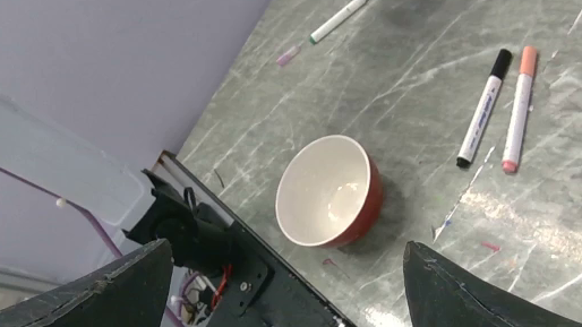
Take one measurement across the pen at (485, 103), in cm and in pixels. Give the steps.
Real size ~ 12.3 cm
Edges: (461, 166), (507, 50)
Size in pixels = sqrt((507 - 461)**2 + (166 - 50)**2) = 125 px
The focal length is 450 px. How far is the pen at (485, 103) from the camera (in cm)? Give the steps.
Depth = focal length * real size / size in pixels = 450 * 12.3 / 125 = 44.3 cm
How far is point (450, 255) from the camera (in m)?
0.395
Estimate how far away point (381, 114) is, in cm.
50.6
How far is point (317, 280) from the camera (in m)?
0.481
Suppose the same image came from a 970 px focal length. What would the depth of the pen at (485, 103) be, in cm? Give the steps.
Depth = focal length * real size / size in pixels = 970 * 12.3 / 125 = 95.4 cm
